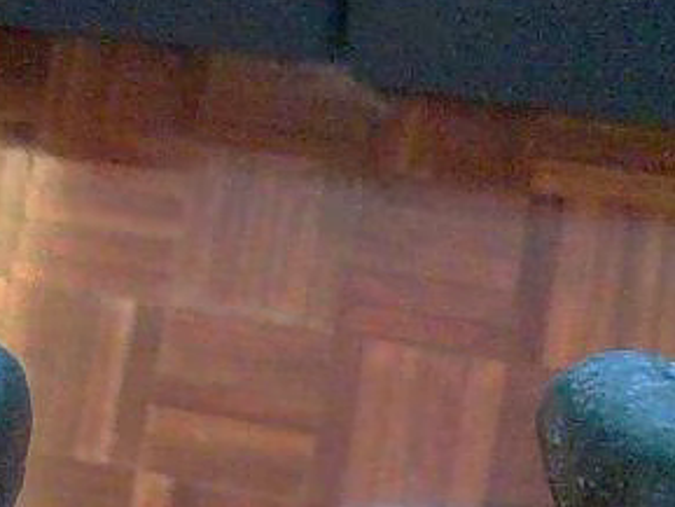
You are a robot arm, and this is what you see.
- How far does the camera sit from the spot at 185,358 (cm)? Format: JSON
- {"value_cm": 70}
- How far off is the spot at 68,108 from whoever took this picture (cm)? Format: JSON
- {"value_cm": 75}
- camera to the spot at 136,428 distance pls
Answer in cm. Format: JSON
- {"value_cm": 69}
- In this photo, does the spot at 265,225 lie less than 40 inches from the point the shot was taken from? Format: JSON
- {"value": true}
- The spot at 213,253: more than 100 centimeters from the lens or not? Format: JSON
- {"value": false}
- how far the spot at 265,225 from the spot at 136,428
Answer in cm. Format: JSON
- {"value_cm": 18}
